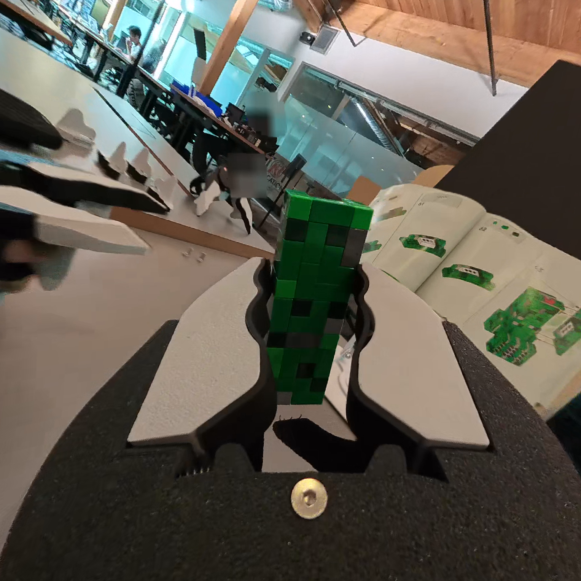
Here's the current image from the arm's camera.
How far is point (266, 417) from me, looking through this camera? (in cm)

7.8 cm

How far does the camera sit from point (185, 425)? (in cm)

6.6 cm

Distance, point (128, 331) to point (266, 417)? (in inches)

11.6 in

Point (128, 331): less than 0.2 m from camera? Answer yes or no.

no

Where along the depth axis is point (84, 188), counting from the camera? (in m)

0.246 m

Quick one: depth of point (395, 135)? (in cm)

435.9 cm

